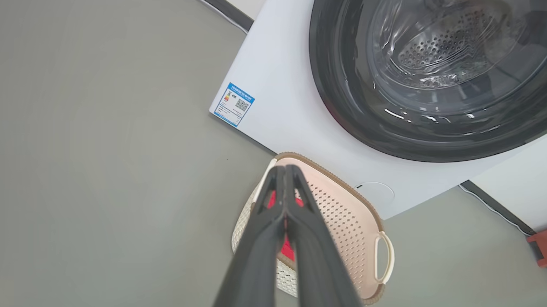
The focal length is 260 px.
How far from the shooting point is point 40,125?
515 millimetres

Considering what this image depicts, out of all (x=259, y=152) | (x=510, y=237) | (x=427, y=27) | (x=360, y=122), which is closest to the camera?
(x=427, y=27)

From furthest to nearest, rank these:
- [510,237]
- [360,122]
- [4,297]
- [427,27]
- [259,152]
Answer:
[510,237] > [259,152] > [360,122] > [427,27] > [4,297]

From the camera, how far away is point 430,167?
62.1 centimetres

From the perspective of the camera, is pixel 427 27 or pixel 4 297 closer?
pixel 4 297

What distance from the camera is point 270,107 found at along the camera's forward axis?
0.64m

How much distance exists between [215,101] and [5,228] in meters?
0.45

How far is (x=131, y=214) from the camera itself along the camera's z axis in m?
0.50

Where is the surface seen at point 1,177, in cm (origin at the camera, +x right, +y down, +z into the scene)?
(-44.1, 3.9, 43.5)

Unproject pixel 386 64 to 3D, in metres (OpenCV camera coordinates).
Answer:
(0.221, -0.175, 0.503)

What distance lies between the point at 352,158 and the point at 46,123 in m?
0.66

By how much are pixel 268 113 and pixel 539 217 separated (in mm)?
1825

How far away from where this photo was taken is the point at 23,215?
1.367ft

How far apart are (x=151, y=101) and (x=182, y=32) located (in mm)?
369

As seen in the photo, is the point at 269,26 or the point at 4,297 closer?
the point at 4,297

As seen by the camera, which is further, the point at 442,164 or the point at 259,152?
the point at 259,152

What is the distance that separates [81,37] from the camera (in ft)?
2.25

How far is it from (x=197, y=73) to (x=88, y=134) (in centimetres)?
36.9

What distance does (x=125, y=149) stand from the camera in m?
0.57

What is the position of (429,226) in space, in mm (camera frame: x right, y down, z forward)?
(604, 284, 977)

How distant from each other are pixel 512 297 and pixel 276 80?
133.1 cm

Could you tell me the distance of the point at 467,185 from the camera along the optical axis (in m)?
1.36

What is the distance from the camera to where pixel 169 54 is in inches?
32.00
